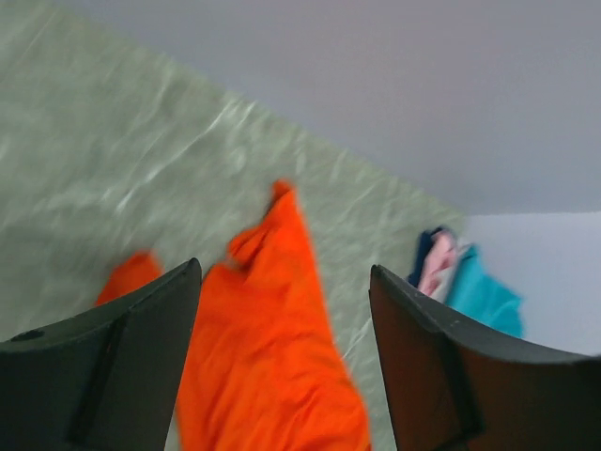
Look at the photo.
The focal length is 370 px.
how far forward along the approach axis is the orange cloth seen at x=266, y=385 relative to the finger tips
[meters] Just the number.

0.048

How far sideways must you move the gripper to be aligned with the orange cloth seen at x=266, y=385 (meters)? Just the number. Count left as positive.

0.033

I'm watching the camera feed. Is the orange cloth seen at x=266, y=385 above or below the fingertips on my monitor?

below

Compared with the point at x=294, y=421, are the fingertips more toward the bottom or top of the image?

top

